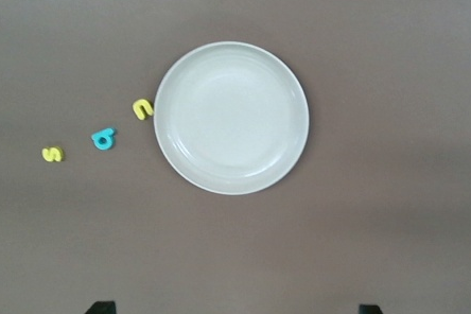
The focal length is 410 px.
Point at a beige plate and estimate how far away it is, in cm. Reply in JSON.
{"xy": [231, 117], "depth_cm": 54.7}
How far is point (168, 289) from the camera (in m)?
0.632
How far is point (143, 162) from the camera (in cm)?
57.4
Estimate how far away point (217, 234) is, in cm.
60.3
